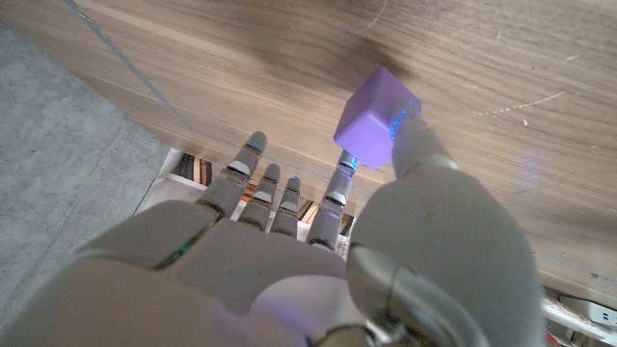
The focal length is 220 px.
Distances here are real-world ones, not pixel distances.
Q: How long would a straight line from point (x=178, y=87) to point (x=73, y=246) be? Round it. Write numbers in words.
A: fifty-four centimetres
Q: I'd like the distance from the camera to point (x=178, y=87). Round it. Write numbers in words.
A: thirty-one centimetres
Q: Which has the lower depth value, point (x=73, y=246) or point (x=168, y=79)?
A: point (x=168, y=79)
Q: How much distance separates the camera from point (x=535, y=156)? Round it. Write numbers in words.
A: nineteen centimetres
Q: Does point (x=294, y=150) or point (x=500, y=36) sit farther from the camera?
A: point (x=294, y=150)
